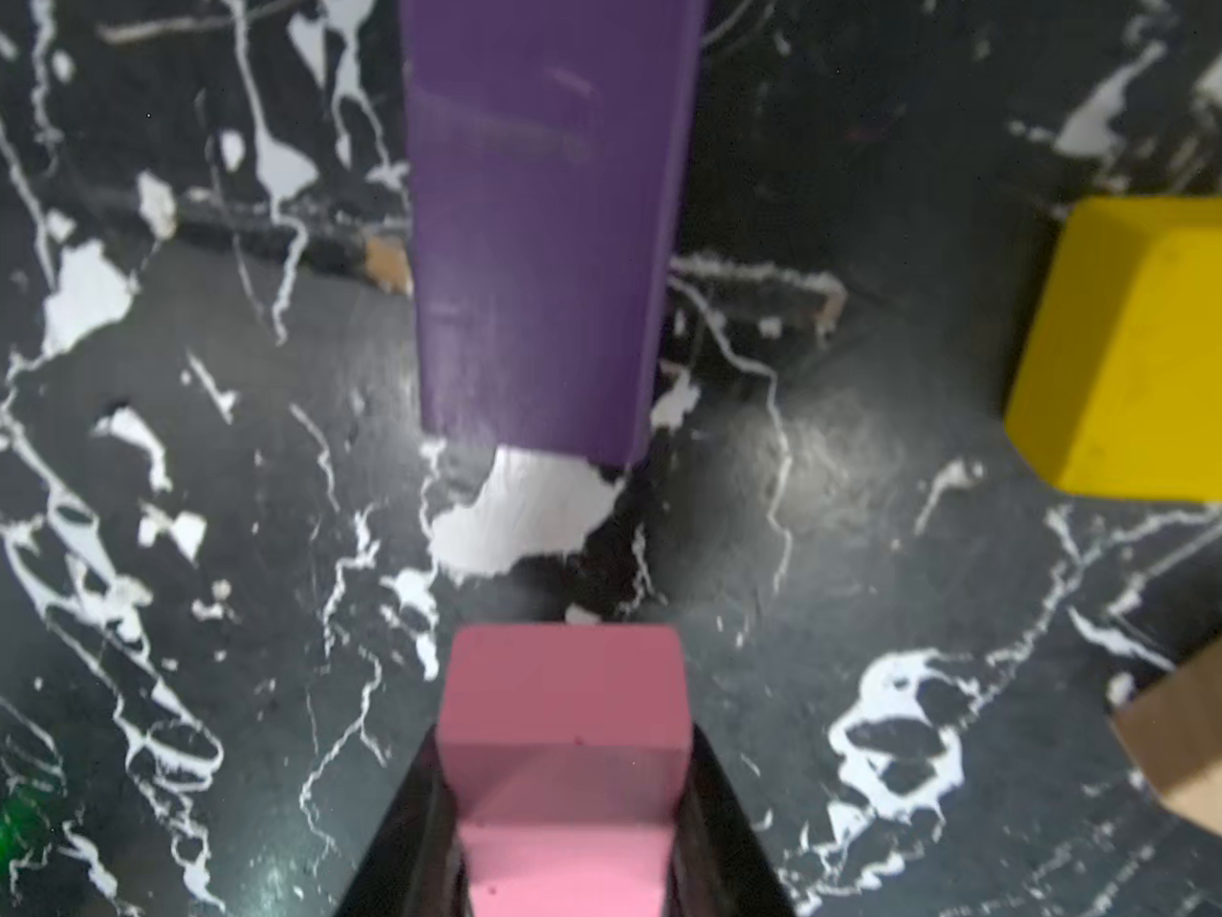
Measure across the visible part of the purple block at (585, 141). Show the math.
Physical size ≈ 3.0 cm
Endpoints: (406, 117), (686, 155)
Size in the image = √((686 - 406)² + (155 - 117)²) = 283 px
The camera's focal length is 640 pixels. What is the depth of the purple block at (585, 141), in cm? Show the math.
Distance from the camera = focal length × physical size / size in the image = 640 × 3.0 / 283 = 6.8 cm
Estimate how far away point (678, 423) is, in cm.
9.5
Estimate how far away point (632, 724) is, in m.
0.074
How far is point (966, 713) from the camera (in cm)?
11.4
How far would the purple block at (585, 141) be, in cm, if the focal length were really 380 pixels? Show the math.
Distance from the camera = focal length × physical size / size in the image = 380 × 3.0 / 283 = 4.0 cm
